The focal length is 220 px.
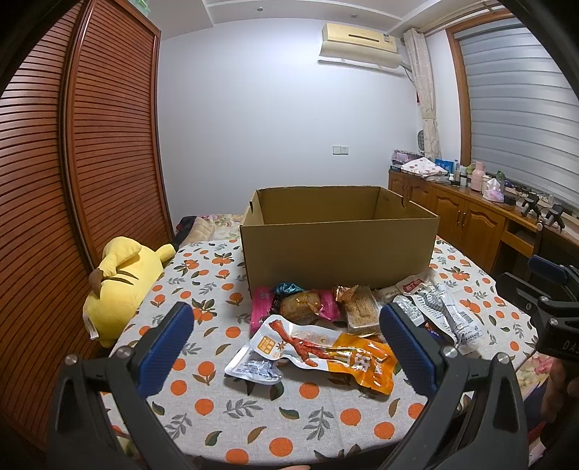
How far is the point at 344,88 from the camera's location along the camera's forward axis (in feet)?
6.081

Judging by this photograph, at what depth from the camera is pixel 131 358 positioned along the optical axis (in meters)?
0.057

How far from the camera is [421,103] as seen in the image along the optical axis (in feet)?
5.428

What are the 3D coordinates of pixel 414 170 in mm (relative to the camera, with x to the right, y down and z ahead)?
(1141, -634, 1714)

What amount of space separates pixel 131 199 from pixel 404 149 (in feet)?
8.531

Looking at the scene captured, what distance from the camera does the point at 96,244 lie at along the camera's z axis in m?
0.595

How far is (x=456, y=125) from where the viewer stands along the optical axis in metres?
1.438

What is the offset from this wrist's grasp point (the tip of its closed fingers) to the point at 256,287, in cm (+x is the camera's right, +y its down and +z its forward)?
(-4.8, 3.6, 19.5)

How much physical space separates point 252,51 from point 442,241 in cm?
232.7

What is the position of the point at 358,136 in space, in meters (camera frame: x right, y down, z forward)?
(0.739, -1.097, 2.078)

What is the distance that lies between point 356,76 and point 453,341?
250.8cm

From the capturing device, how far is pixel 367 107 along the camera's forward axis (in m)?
1.949

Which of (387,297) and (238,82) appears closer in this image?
(387,297)

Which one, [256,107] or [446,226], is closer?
[446,226]

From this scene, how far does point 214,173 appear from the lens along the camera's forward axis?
209.2 centimetres

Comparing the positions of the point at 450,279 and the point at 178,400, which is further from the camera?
the point at 450,279

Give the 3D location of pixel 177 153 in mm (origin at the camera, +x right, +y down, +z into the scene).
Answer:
(-1136, -887, 1954)

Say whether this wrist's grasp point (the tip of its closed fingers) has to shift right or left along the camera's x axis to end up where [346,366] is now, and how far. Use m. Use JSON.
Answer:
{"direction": "right", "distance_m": 0.063}

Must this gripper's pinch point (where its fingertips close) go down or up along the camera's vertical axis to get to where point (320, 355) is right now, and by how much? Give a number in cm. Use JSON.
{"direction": "down", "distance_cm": 9.2}

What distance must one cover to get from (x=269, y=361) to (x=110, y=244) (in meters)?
0.654

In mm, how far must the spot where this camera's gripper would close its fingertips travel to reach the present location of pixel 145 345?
85

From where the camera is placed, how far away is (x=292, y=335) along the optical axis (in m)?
0.251

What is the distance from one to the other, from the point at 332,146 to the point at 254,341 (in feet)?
7.291

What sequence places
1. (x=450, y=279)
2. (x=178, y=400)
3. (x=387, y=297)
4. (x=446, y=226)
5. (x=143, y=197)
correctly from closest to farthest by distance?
(x=178, y=400) → (x=387, y=297) → (x=450, y=279) → (x=143, y=197) → (x=446, y=226)

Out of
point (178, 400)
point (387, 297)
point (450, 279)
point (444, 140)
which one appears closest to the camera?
point (178, 400)

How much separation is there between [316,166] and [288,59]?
47.28 inches

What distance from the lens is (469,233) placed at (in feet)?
3.878
